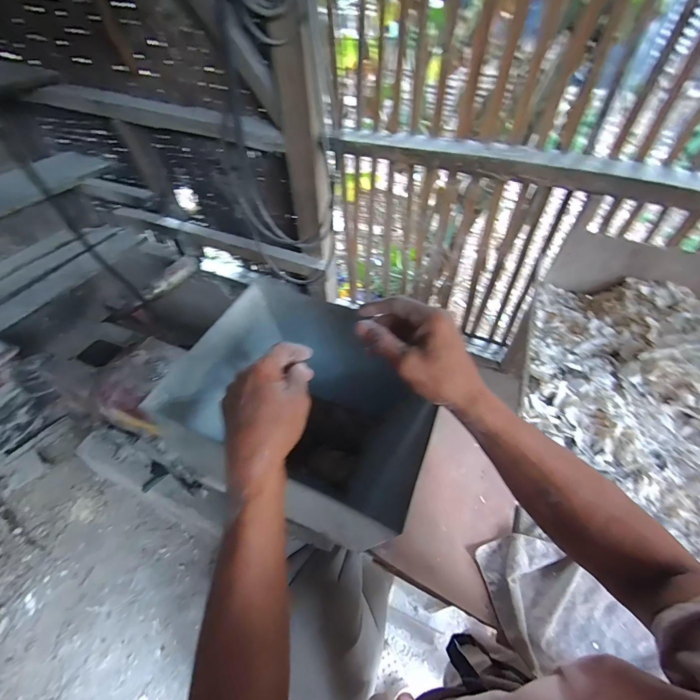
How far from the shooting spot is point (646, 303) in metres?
0.72

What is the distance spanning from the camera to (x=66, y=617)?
111.5cm

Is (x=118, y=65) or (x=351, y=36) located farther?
(x=118, y=65)

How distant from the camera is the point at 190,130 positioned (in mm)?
1006

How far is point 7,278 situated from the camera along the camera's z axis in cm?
141.7

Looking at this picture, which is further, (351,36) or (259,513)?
(351,36)

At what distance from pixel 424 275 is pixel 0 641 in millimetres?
1763

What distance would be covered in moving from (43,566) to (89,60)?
165.1 centimetres

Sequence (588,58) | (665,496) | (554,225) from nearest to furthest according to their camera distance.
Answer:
(665,496)
(588,58)
(554,225)

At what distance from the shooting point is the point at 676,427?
0.58m

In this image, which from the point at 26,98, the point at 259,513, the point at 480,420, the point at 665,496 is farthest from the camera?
the point at 26,98

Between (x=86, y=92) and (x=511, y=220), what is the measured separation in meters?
1.26

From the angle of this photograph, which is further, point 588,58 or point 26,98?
point 26,98

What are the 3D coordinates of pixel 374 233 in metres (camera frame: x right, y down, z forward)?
(0.080, -0.374, 1.124)

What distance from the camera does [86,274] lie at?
4.603 feet

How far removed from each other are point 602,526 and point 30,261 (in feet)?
6.79

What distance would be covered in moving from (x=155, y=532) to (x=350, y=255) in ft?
4.03

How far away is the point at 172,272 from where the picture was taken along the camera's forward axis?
1.27 metres

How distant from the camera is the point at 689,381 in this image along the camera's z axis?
23.18 inches

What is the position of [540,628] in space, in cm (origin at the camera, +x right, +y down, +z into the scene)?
(23.3, 34.0, 42.6)

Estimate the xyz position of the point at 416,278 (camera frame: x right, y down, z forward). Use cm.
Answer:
(22.2, -23.9, 116.1)

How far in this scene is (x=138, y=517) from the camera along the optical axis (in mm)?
1302

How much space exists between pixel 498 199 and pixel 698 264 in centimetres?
43.5
